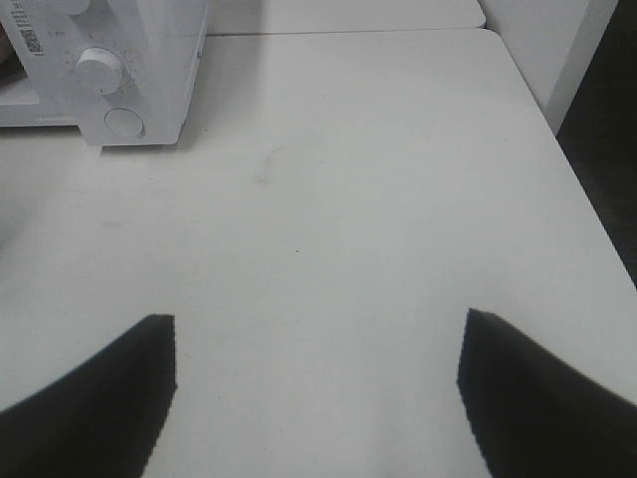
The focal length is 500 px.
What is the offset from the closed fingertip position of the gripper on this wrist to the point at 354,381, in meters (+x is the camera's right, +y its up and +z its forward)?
(0.026, -0.087, 0.242)

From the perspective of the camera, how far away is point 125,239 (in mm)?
455

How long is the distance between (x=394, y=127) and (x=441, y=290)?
0.218 metres

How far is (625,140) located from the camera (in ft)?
5.449

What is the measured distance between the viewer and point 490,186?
494mm

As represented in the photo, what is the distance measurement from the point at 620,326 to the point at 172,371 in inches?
15.19

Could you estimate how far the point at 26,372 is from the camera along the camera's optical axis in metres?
0.372

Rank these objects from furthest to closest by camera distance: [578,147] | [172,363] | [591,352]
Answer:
[578,147], [591,352], [172,363]

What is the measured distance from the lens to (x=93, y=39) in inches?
16.73

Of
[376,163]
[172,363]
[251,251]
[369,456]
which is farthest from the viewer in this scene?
[376,163]

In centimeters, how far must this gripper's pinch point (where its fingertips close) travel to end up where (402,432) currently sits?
25.2

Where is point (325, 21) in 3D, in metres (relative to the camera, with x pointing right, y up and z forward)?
(0.011, 0.285, 0.719)

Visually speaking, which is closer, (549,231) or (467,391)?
(467,391)

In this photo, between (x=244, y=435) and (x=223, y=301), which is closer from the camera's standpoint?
(x=244, y=435)

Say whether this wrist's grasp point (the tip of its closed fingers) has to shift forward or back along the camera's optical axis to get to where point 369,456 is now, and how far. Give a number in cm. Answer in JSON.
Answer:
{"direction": "forward", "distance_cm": 20.8}

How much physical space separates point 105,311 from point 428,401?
0.262 meters

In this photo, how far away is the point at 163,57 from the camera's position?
18.52 inches

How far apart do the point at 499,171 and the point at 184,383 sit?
0.359 metres

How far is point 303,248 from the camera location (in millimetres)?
445

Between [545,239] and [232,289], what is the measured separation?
28.1 cm

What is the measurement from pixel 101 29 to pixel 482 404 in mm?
427

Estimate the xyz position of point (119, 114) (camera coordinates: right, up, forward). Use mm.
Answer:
(-191, 102, 483)

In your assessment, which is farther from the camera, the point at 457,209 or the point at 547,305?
the point at 457,209

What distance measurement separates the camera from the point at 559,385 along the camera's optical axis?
0.084 meters

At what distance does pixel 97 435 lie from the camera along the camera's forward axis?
3.14 inches

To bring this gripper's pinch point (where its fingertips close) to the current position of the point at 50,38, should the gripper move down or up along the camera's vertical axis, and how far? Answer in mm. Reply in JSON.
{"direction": "up", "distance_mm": 184}

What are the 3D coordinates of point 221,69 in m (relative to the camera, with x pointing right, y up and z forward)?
(-0.124, 0.193, 0.641)
